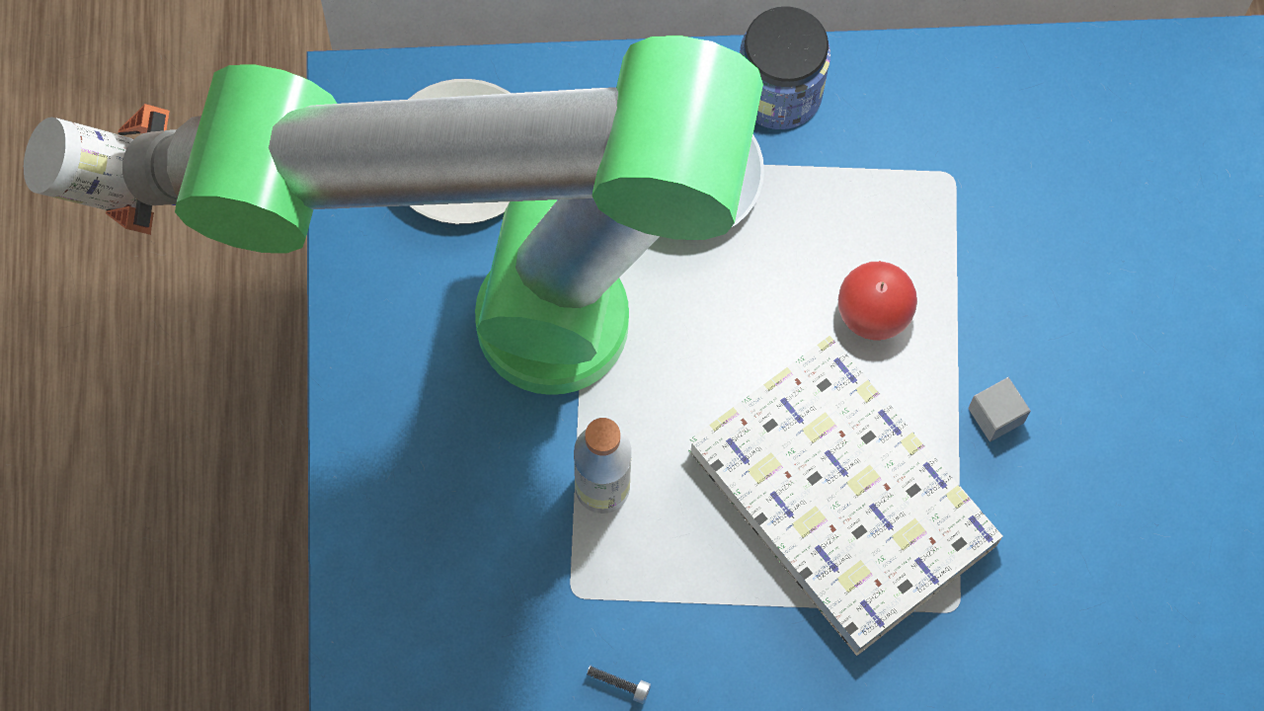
- From the viewpoint of this shot, is the book at (x=843, y=494) under 1 meter away? Return JSON.
- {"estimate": false}
- how far away is point (x=913, y=314) from the camera in this shot
I need it in m. Return JSON.
- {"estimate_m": 2.19}
- How far back from the lens is the bolt at (x=622, y=683) in m? Return JSON.
- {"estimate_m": 2.10}
- Give me the depth of the cube at (x=998, y=409). I need it in m. Return JSON.
- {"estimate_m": 2.16}
